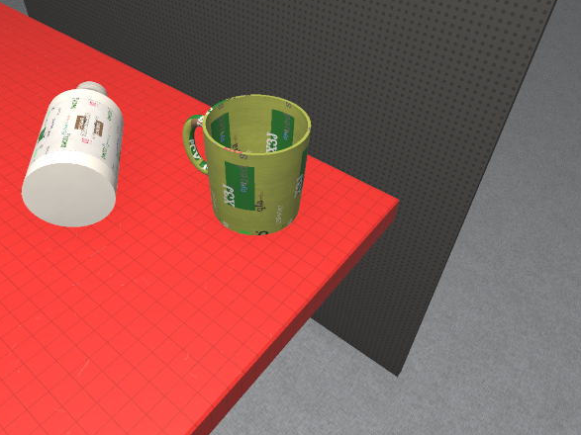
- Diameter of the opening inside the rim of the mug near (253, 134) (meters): 0.078
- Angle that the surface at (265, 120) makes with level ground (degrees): 88
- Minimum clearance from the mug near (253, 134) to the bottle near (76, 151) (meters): 0.056
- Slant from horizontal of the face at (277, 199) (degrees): 88
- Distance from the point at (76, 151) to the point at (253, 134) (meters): 0.143
